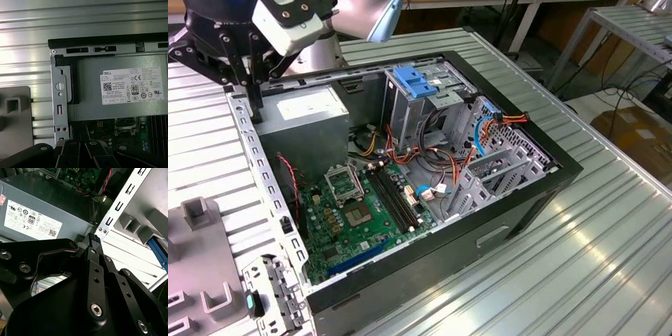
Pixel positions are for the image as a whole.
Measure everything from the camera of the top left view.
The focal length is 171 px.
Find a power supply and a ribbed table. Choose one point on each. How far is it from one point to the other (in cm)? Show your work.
Power supply: at (124, 86), depth ≈ 21.2 cm
Ribbed table: at (68, 5), depth ≈ 38.1 cm
Offset in the image plane ≈ 17.8 cm
Depth offset = 38.1 − 21.2 = 16.9 cm
Total distance = √(offset in the image plane² + depth offset²) = √(17.8² + 16.9²) = 24.5 cm
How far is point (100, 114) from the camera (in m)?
0.211
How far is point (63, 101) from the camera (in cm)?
19.7
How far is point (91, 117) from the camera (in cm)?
21.0
